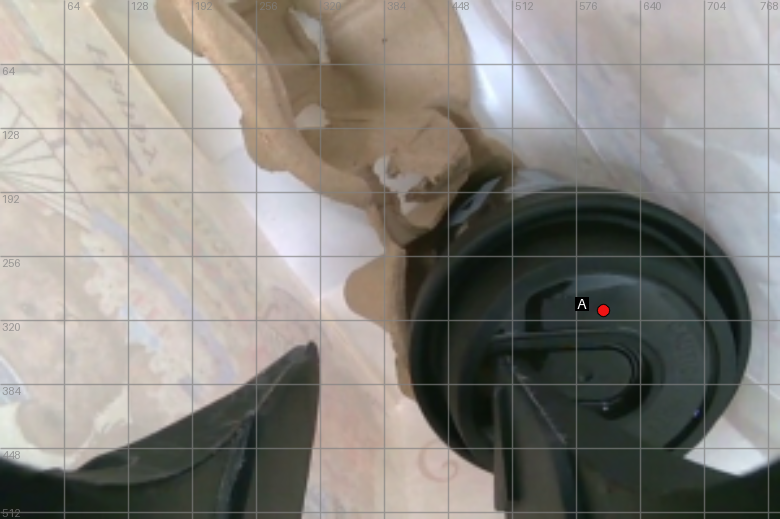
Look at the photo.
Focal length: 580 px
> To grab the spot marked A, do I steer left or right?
Right.
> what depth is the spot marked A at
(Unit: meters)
0.139 m.
